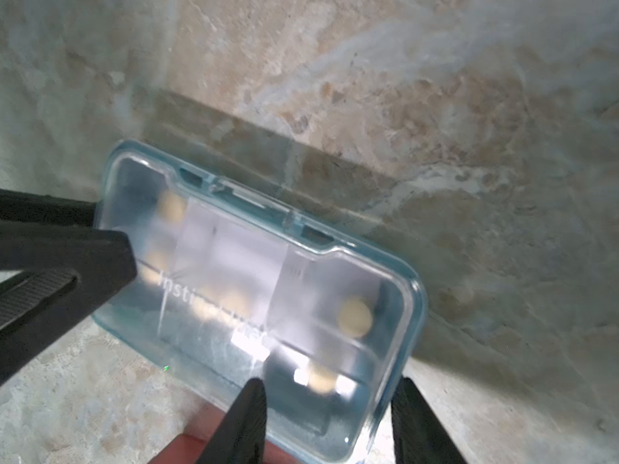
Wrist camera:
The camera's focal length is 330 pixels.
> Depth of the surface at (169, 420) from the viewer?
That's 15.4 centimetres.
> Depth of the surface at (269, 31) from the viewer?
That's 11.0 centimetres.
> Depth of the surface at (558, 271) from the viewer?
That's 9.4 centimetres.
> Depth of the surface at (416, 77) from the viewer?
That's 9.6 centimetres.
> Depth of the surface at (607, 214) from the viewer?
That's 8.8 centimetres.
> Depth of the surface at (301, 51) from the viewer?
That's 10.7 centimetres.
